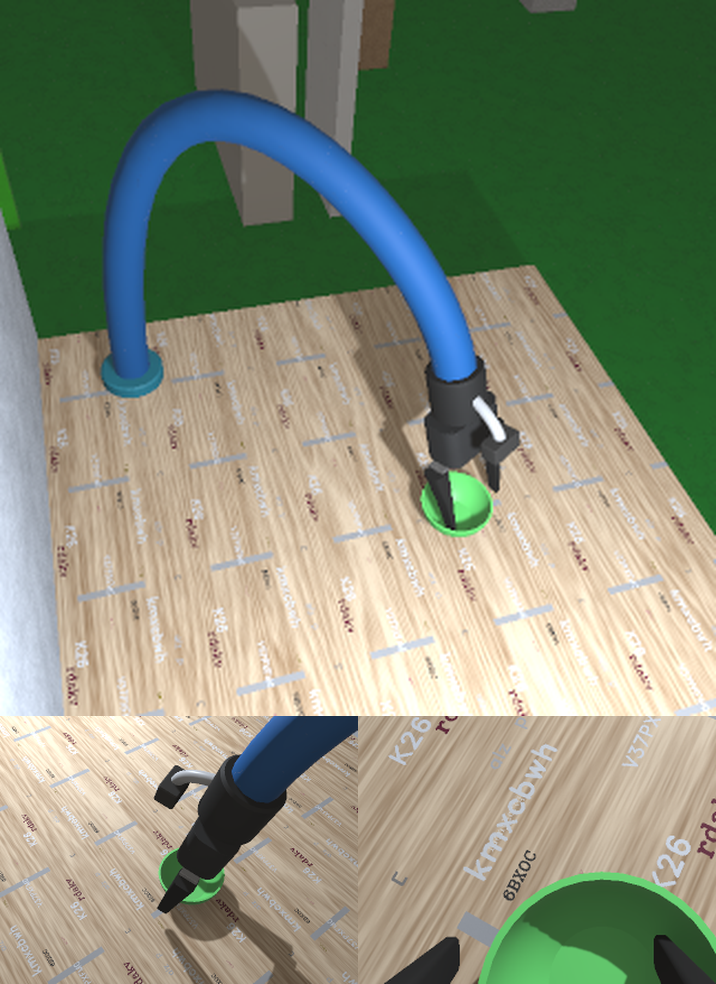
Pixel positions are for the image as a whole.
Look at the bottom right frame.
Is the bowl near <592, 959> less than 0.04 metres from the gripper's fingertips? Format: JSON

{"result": true}

